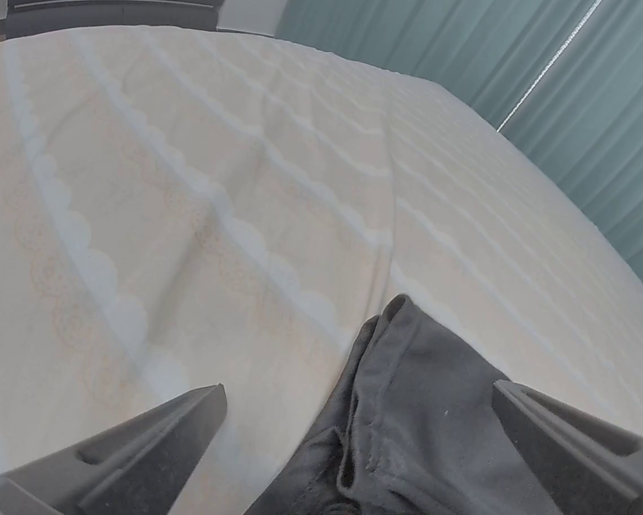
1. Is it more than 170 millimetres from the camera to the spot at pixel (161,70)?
Yes.
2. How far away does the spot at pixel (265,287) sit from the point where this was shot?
~151 millimetres.
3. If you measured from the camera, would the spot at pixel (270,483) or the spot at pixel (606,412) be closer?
The spot at pixel (270,483).
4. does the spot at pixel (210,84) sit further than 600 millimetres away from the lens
No.
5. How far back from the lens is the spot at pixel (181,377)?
~109 millimetres.
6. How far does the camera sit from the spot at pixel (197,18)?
~1347 millimetres.
